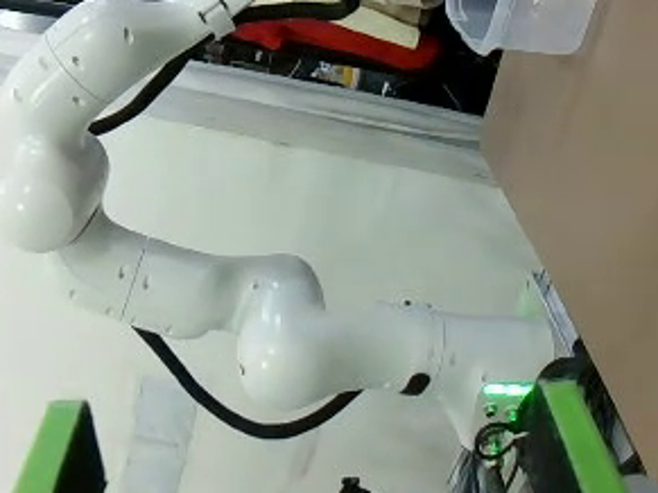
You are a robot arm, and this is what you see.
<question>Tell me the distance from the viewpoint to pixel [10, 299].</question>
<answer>2.19 metres.</answer>
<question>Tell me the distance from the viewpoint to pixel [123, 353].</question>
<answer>2.29 metres.</answer>
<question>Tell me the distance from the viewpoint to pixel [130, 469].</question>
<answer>2.51 metres.</answer>
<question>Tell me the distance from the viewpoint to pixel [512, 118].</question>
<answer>0.94 metres.</answer>
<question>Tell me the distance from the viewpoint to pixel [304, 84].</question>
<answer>2.41 metres.</answer>
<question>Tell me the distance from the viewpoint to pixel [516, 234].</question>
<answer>2.16 metres.</answer>
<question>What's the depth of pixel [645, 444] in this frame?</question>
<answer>0.54 metres.</answer>
